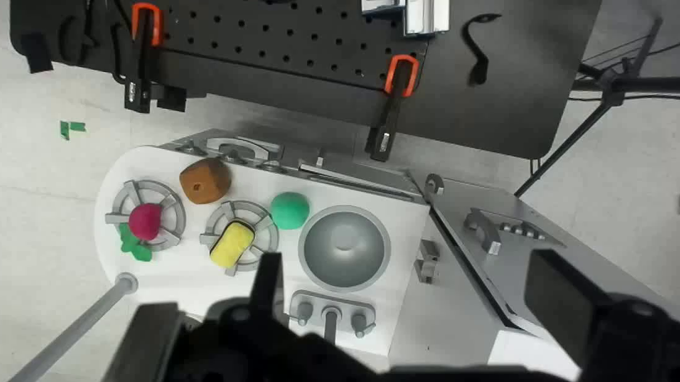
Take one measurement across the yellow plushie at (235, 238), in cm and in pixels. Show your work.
True size: about 8.6 cm
Edges: (217, 265), (246, 224)
Apparent size = sqrt((246 - 217)^2 + (265 - 224)^2) = 50 px
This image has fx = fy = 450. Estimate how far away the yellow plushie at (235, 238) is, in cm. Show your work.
Distance from the camera = focal length * true size / apparent size = 450 * 8.6 / 50 = 77.4 cm
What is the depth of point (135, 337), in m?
0.106
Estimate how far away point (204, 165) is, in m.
0.735
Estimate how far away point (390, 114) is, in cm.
45.3
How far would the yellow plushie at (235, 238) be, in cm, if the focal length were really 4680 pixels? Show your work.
Distance from the camera = focal length * true size / apparent size = 4680 * 8.6 / 50 = 805.0 cm
